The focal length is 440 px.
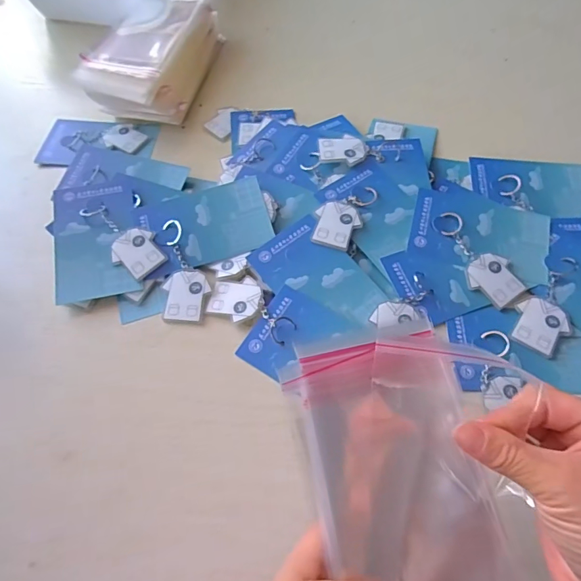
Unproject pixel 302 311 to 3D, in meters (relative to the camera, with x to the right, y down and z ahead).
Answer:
(0.011, 0.020, 0.409)

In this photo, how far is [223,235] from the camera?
1.479 feet

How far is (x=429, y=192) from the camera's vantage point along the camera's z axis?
460mm

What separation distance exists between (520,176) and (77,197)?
48.0 centimetres

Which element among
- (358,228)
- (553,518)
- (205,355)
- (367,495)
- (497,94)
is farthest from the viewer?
(497,94)

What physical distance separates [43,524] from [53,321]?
0.172 metres

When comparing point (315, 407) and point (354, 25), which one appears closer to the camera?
point (315, 407)

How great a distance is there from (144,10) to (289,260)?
0.460 m

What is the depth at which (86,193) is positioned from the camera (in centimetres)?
47.5

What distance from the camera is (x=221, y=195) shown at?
0.464m

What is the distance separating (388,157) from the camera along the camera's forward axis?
0.484m

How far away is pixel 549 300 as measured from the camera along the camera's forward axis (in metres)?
0.405

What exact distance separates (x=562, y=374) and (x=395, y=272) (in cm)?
16.6

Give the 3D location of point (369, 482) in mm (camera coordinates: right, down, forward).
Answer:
(42, 101, 233)

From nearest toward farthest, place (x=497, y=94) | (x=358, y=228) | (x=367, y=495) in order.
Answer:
(x=367, y=495)
(x=358, y=228)
(x=497, y=94)

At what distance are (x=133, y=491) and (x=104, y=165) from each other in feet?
1.167

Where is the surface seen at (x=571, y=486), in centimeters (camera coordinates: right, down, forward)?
(12.6, 8.8, 19.7)

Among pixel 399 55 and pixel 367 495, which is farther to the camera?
pixel 399 55

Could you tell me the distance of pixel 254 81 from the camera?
0.616 meters

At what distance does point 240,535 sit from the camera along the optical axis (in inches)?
12.87

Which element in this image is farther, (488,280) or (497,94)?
(497,94)

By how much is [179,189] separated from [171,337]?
0.179 m

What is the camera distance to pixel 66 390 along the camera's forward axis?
0.388 m
